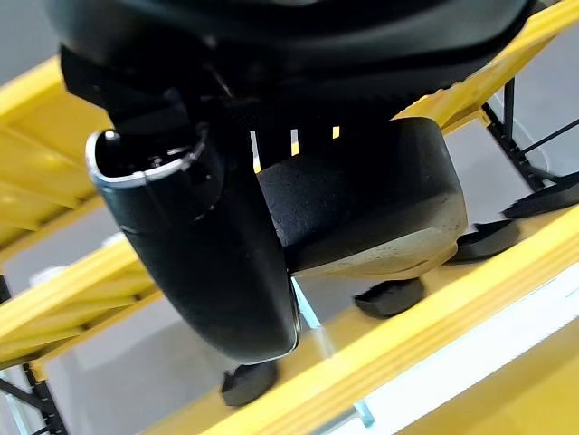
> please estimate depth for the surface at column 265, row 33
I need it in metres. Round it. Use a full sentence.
In camera coordinates, the surface at column 265, row 33 has a depth of 0.04 m.
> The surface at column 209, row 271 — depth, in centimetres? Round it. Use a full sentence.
The distance between the lens and the surface at column 209, row 271 is 7 cm.
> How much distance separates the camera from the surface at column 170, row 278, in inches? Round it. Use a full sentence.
The surface at column 170, row 278 lies at roughly 3 in from the camera.
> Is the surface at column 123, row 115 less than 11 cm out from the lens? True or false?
True.
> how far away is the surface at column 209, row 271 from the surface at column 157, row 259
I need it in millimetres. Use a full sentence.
The straight-line distance between the surface at column 157, row 259 and the surface at column 209, row 271 is 12 mm.
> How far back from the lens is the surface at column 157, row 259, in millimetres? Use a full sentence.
Seen from the camera, the surface at column 157, row 259 lies at a depth of 65 mm.
